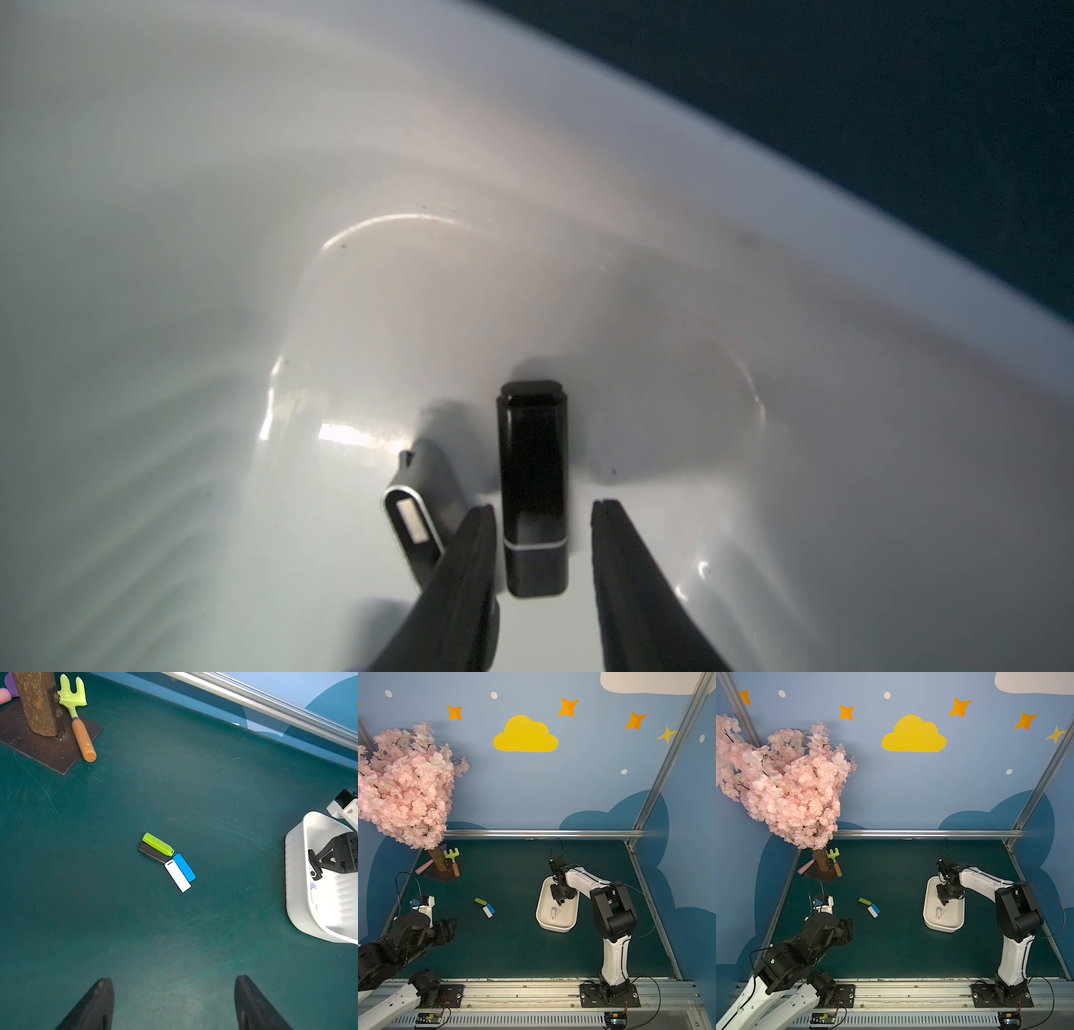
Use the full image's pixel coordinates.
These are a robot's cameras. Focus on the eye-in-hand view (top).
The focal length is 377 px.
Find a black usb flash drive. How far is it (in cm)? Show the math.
Location: (534, 465)
Edge pixels: (500, 489), (566, 489)
Apparent size = 566 - 500 = 66 px
Physical size ~ 1.6 cm
Distance = focal length * physical size / apparent size = 377 * 1.6 / 66 = 9.1 cm
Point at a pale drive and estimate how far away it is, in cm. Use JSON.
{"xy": [415, 512], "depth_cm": 8.5}
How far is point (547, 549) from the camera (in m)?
0.09
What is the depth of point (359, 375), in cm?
9.5
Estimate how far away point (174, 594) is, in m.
0.10
